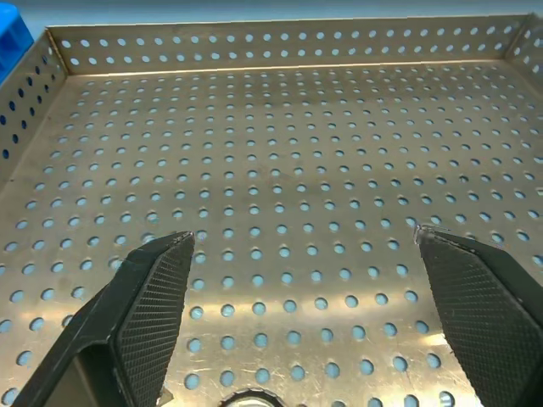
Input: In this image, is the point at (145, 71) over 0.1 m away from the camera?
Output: Yep
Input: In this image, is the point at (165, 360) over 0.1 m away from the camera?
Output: Nope
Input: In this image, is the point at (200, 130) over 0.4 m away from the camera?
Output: Nope
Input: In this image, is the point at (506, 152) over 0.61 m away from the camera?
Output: Nope
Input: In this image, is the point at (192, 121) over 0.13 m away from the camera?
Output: Yep
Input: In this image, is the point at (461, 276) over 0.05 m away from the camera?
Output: Yep
